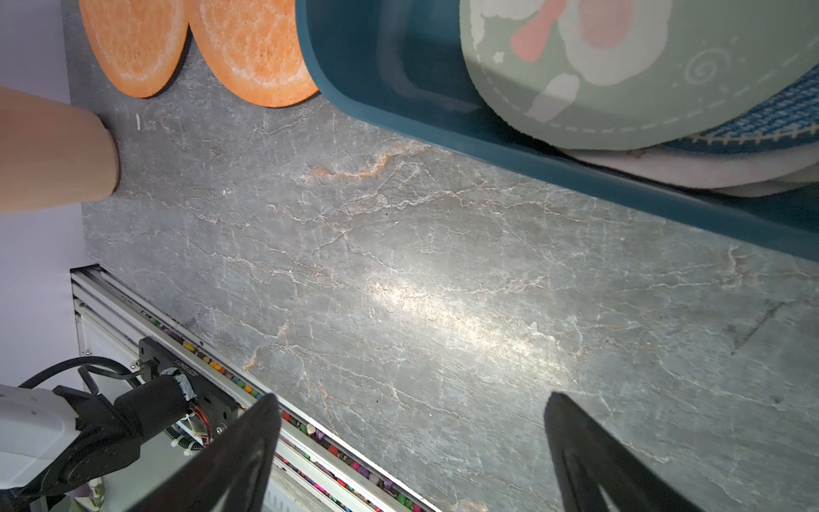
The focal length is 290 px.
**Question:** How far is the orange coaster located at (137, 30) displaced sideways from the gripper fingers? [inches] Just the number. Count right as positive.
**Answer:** -11.2

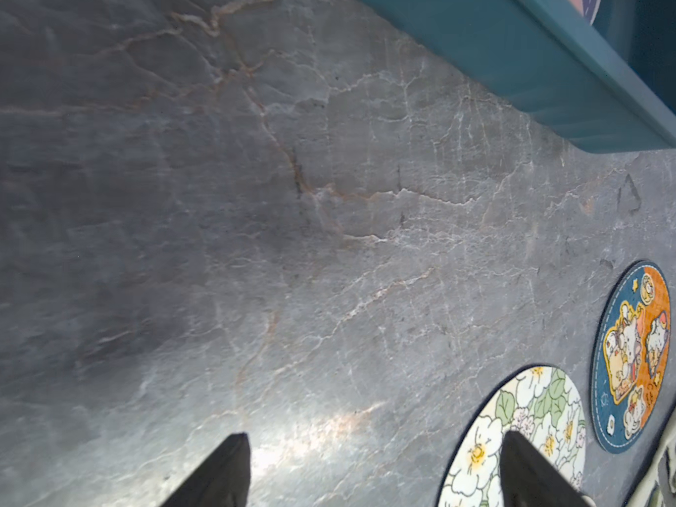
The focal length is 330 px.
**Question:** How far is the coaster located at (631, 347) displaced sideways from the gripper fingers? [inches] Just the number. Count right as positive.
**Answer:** 10.1

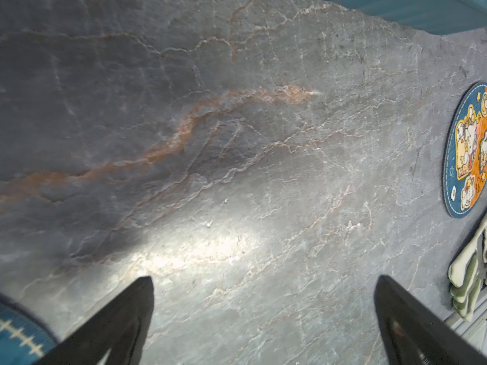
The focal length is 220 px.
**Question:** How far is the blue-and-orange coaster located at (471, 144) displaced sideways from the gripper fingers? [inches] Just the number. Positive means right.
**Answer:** 11.5

